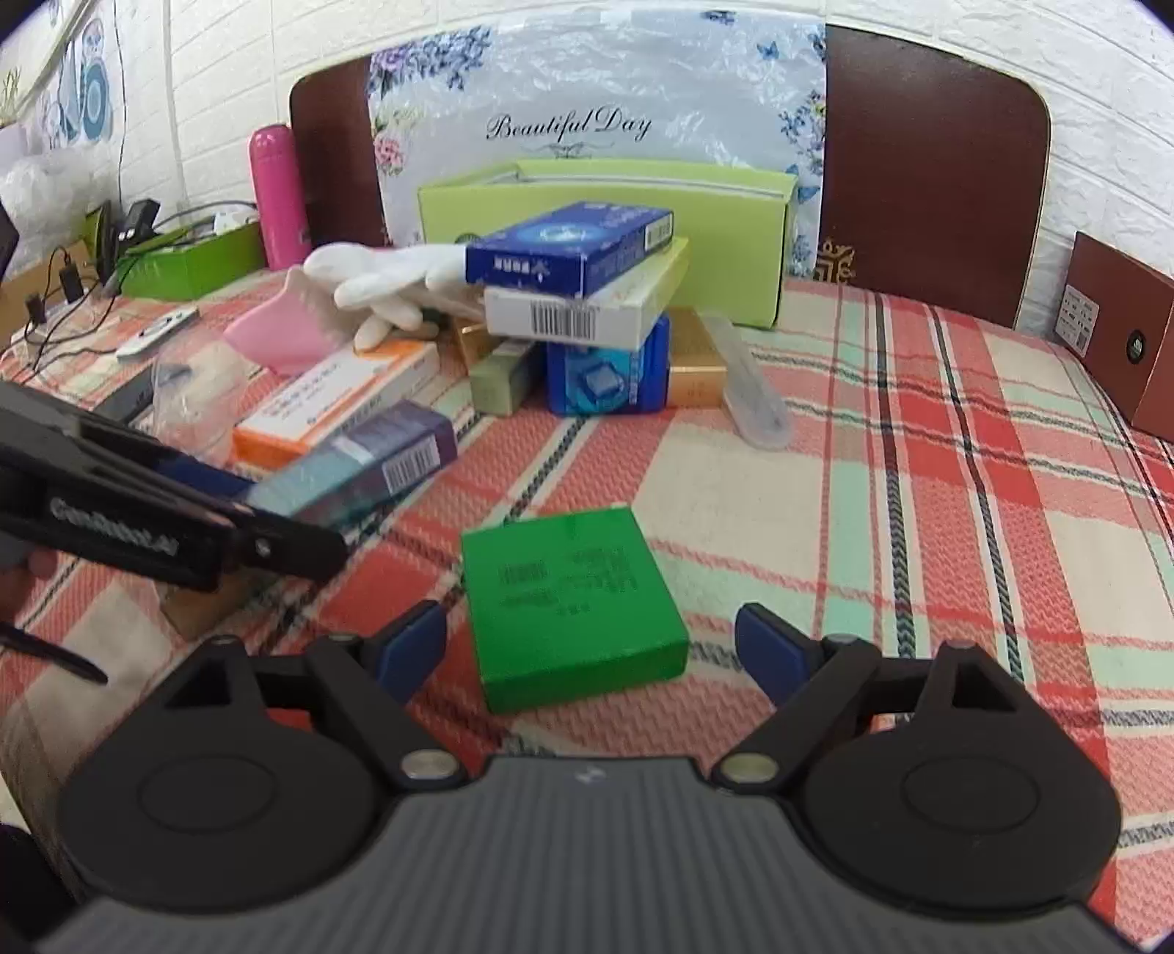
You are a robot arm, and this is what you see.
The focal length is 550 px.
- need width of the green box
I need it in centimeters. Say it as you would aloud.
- six centimetres
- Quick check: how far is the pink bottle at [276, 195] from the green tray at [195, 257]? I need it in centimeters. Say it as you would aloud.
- thirteen centimetres
